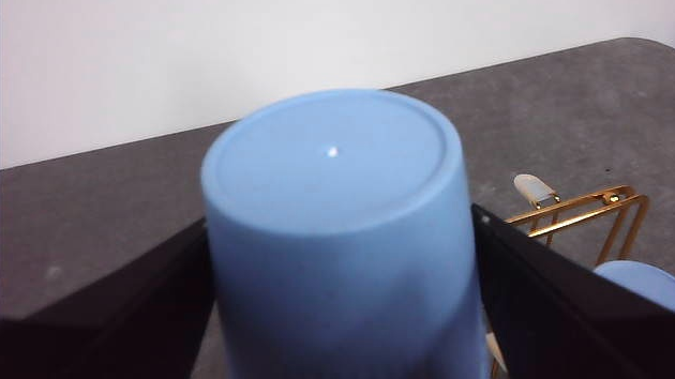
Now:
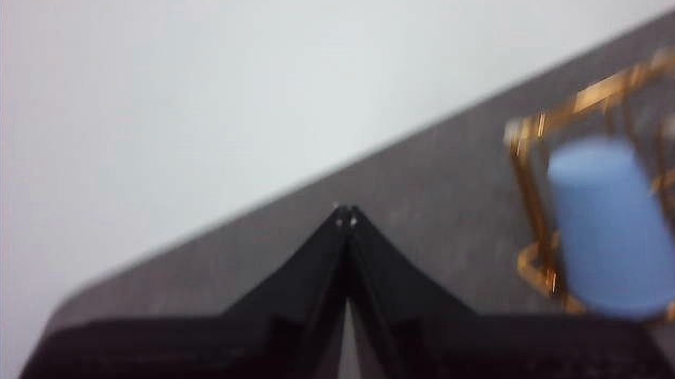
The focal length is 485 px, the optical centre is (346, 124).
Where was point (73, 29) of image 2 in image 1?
out of view
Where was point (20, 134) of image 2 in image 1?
out of view
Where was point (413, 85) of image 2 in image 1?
[251, 81]
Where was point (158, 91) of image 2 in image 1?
out of view
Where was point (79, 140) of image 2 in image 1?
out of view
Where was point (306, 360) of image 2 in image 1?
on the gripper
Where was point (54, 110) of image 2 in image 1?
out of view
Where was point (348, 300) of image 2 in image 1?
on the gripper
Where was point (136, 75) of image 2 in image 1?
out of view
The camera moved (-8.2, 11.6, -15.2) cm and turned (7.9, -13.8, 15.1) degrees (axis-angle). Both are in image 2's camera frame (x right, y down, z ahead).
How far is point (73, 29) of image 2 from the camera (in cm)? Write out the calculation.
In image 1: out of view, so can't triangulate
Depth by eye ≈ 71.0 cm
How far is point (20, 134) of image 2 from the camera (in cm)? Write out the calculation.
In image 1: out of view, so can't triangulate
Depth by eye ≈ 72.5 cm
